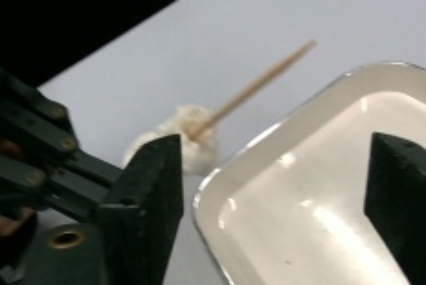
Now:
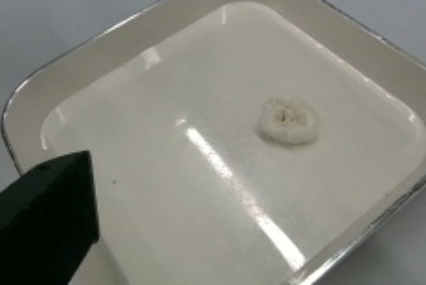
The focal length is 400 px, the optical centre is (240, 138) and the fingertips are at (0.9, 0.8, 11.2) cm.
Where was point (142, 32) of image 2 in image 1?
[292, 131]
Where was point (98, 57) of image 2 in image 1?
[254, 159]
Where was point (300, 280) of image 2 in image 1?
out of view
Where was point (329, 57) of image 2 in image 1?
out of view
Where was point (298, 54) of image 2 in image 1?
out of view
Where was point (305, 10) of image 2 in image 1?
out of view
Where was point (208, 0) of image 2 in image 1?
[348, 95]
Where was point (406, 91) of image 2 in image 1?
out of view
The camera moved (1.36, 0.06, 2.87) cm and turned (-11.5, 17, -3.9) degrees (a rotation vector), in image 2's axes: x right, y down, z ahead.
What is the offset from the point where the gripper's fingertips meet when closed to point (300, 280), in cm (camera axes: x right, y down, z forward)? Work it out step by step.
Match in image 1: out of view, so can't triangulate
Estimated depth ≈ 12.5 cm
Right of the camera = (x - centre x) * depth / focal length = (300 - 240) * 12.5 / 400 = 1.9 cm
Down from the camera = (y - centre y) * depth / focal length = (280 - 138) * 12.5 / 400 = 4.4 cm
Offset = (right, down, depth) - fingertips = (1.9, 4.4, 12.5) - (0.9, 0.8, 11.2) = (1.0, 3.6, 1.3) cm
Between the fingers? no
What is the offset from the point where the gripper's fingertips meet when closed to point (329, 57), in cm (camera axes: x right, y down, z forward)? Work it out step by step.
Match in image 1: out of view, so can't triangulate
Estimated depth ≈ 18.7 cm
Right of the camera = (x - centre x) * depth / focal length = (329 - 240) * 18.7 / 400 = 4.2 cm
Down from the camera = (y - centre y) * depth / focal length = (57 - 138) * 18.7 / 400 = -3.8 cm
Offset = (right, down, depth) - fingertips = (4.2, -3.8, 18.7) - (0.9, 0.8, 11.2) = (3.3, -4.6, 7.5) cm
Between the fingers? no
